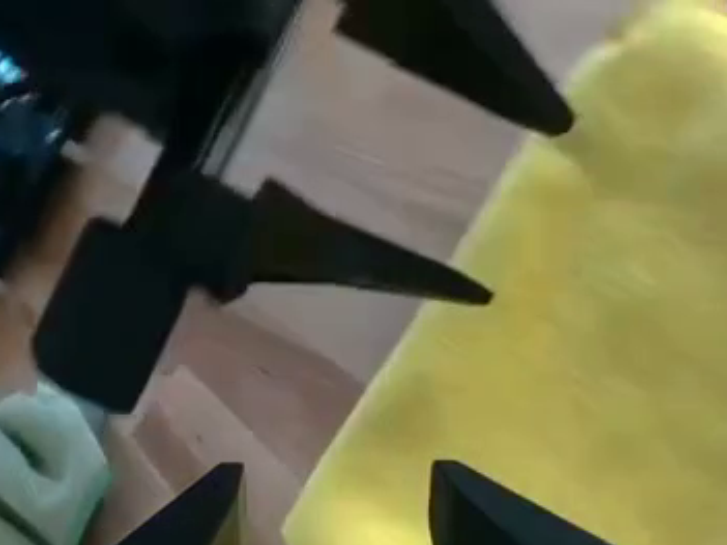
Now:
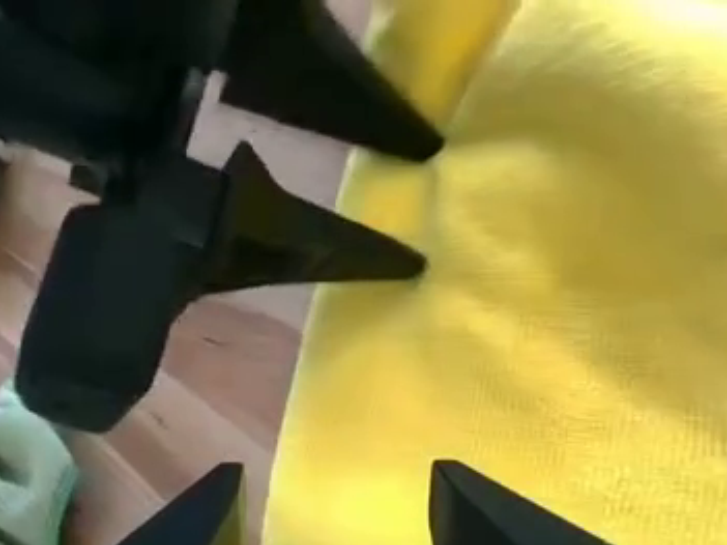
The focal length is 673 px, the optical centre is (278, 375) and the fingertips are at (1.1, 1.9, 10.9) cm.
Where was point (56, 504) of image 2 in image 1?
[86, 503]
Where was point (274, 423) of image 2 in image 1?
[316, 453]
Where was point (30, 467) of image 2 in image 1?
[64, 463]
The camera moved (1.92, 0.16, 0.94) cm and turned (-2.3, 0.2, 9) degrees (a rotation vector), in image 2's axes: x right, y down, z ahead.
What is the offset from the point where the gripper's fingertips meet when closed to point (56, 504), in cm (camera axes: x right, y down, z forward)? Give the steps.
Match in image 1: (86, 503)
Lens distortion: small
Corrected for the turn = (86, 503) rotated by (2.3, -0.2, -9) degrees = (105, 504)
Disparity in x = 105 - 56 = 49 px
Pixels from centre = 105 - 278 = -173 px
Depth = (focal length * move right - pixels from centre * move ahead) / disparity = (673 * 1.92 - (-173) * 0.94) / 49 = (1292.16 - (-162.62)) / 49 = 1454.78 / 49 = 29.7 cm
Right of the camera = (x - centre x) * depth / focal length = (56 - 278) * 29.7 / 673 = -9.8 cm
Down from the camera = (y - centre y) * depth / focal length = (504 - 375) * 29.7 / 673 = 5.7 cm
From the fingertips = (right, down, depth) - fingertips = (-9.8, 5.7, 29.7) - (1.1, 1.9, 10.9) = (-10.9, 3.8, 18.8) cm
Between the fingers? no
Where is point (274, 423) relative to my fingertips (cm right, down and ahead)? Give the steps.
Match in image 1: (316, 453)
Lens distortion: small
Corrected for the turn = (316, 453) rotated by (2.3, -0.2, -9) degrees = (323, 419)
Disparity in x = 323 - 274 = 49 px
Pixels from centre = 323 - 278 = 45 px
Depth = (focal length * move right - pixels from centre * move ahead) / disparity = (673 * 1.92 - 45 * 0.94) / 49 = (1292.16 - 42.3) / 49 = 1249.86 / 49 = 25.5 cm
Right of the camera = (x - centre x) * depth / focal length = (274 - 278) * 25.5 / 673 = -0.2 cm
Down from the camera = (y - centre y) * depth / focal length = (423 - 375) * 25.5 / 673 = 1.8 cm
From the fingertips = (right, down, depth) - fingertips = (-0.2, 1.8, 25.5) - (1.1, 1.9, 10.9) = (-1.3, -0.1, 14.6) cm
Between the fingers? no
